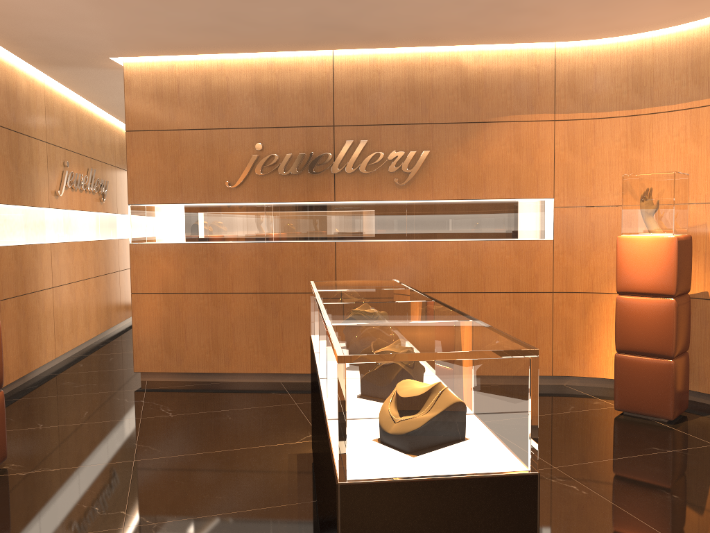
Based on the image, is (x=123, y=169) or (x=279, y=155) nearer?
(x=279, y=155)

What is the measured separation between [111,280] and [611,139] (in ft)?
23.9

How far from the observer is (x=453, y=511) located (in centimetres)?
182

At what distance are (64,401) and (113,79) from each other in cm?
364

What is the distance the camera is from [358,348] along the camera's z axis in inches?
73.5

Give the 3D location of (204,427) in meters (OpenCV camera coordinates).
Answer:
(-1.20, 1.29, 4.93)

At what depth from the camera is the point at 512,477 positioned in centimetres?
183

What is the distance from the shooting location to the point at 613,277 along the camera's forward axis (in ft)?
19.3

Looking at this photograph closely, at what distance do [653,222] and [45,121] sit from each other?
252 inches

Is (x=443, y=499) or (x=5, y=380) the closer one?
(x=443, y=499)

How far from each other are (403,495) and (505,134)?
480 centimetres

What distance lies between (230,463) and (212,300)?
244 cm

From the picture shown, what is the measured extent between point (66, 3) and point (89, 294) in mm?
4686

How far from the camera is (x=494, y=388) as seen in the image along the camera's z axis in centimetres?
182

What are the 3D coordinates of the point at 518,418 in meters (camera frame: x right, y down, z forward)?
(0.49, 0.45, 1.83)

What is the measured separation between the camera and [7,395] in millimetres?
5981

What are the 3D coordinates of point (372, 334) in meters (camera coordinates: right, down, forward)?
(0.06, 0.23, 2.09)

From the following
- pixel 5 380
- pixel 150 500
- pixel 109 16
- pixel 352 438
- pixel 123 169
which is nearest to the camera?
pixel 352 438

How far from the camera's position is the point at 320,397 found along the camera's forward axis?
2734mm

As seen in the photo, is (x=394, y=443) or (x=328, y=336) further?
(x=328, y=336)

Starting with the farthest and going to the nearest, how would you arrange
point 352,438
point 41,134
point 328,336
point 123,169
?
1. point 123,169
2. point 41,134
3. point 328,336
4. point 352,438

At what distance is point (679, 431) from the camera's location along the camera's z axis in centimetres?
473

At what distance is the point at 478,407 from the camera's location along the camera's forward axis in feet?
5.95
